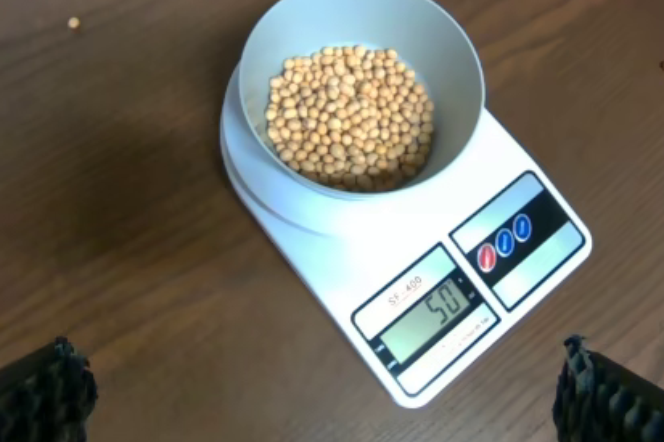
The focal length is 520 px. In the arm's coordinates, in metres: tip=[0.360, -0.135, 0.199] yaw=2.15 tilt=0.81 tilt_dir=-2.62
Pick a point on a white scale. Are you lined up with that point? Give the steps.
White scale: pixel (455, 291)
Going straight down, the gripper lands at: (304, 382)
Gap right in the image ≈ 0.082 m
Gap up in the image ≈ 0.049 m
Image right, in the arm's axes = (cos(yaw), sin(yaw)) = (cos(2.15), sin(2.15)) = (-0.547, 0.837)
Image up, in the arm's axes = (-sin(yaw), cos(yaw)) = (-0.837, -0.547)
Move = gap right × image right + gap up × image up = 0.082 × (-0.547, 0.837) + 0.049 × (-0.837, -0.547) = (-0.086, 0.042) m
Target = tip + move = (0.360, -0.135) + (-0.086, 0.042) = (0.274, -0.093) m
Distance to move = √((-0.086)² + 0.042²) = 0.096 m
Lined up (within 0.02 m)? 0.096 ≥ 0.02, so no
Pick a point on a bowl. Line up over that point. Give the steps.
Bowl: pixel (359, 102)
Going straight down, the gripper lands at: (304, 382)
Gap right in the image ≈ 0.025 m
Gap up in the image ≈ 0.144 m
Image right, in the arm's axes = (cos(yaw), sin(yaw)) = (cos(2.15), sin(2.15)) = (-0.547, 0.837)
Image up, in the arm's axes = (-sin(yaw), cos(yaw)) = (-0.837, -0.547)
Move = gap right × image right + gap up × image up = 0.025 × (-0.547, 0.837) + 0.144 × (-0.837, -0.547) = (-0.134, -0.058) m
Target = tip + move = (0.360, -0.135) + (-0.134, -0.058) = (0.226, -0.193) m
Distance to move = √((-0.134)² + (-0.058)²) = 0.146 m
Lined up before the move (within 0.02 m)? 0.146 ≥ 0.02, so no
